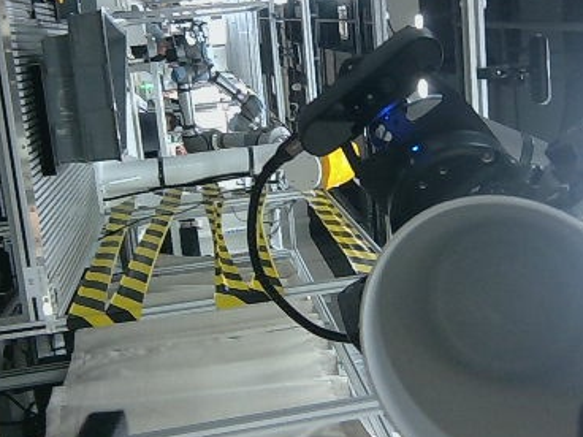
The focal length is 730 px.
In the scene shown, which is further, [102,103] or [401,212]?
[102,103]

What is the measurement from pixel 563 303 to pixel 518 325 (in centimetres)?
1.5

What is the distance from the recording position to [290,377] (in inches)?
111.97

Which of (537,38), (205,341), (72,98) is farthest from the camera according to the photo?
(205,341)

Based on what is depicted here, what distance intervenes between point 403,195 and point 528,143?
0.155 meters

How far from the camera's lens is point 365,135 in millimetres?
386

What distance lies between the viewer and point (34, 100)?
1.944 m

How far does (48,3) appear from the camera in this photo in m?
2.121

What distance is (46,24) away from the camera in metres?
2.098

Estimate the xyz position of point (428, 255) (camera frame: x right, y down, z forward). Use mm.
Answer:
(42, 11, 227)

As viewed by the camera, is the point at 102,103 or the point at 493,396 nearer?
the point at 493,396

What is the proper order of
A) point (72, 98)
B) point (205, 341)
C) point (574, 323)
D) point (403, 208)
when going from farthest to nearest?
1. point (205, 341)
2. point (72, 98)
3. point (403, 208)
4. point (574, 323)

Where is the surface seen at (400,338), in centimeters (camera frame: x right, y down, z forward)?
(3.1, 3.4, 21.7)

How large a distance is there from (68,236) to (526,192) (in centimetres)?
206.5

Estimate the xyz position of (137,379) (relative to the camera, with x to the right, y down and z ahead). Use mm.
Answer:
(-606, 628, 2945)

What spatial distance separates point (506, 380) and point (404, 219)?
14.2 centimetres

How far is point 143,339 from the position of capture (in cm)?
323.4

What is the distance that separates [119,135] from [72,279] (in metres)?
0.498

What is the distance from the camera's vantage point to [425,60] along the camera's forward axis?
0.358 meters

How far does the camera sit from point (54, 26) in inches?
84.80

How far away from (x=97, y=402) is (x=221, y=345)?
55.6cm

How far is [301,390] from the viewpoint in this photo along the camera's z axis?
2.769 meters

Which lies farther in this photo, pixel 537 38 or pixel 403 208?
pixel 537 38
